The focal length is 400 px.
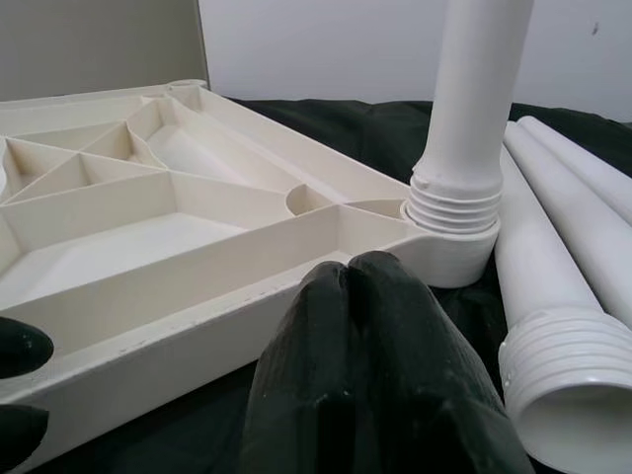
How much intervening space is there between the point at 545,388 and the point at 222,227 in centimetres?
18.4

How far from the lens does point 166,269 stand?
0.167m

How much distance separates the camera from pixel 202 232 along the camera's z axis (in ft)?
0.793

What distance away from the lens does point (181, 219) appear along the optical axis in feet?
0.813

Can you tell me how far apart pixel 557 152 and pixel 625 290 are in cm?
17.0

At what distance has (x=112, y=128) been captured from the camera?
317 millimetres

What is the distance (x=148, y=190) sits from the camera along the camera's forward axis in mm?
235

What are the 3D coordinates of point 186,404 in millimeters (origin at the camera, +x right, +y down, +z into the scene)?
(-46, 61, 141)

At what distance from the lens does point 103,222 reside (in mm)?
233

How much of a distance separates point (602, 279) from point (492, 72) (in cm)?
9.4

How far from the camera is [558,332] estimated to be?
4.43 inches

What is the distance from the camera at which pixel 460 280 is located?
187mm

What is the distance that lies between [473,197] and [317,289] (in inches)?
4.62

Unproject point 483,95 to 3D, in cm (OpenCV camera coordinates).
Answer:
(6.3, -5.1, 15.1)

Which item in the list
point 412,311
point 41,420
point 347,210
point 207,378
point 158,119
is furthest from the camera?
point 158,119

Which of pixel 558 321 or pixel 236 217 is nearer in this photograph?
pixel 558 321

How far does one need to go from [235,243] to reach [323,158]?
0.095 metres

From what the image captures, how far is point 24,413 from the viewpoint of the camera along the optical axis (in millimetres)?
96

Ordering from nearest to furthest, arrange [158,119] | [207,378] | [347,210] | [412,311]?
[412,311] → [207,378] → [347,210] → [158,119]

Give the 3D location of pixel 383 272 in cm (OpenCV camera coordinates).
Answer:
(1.4, 0.8, 8.0)

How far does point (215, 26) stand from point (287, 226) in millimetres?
499

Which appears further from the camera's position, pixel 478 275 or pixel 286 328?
pixel 478 275

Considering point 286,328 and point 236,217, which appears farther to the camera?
point 236,217
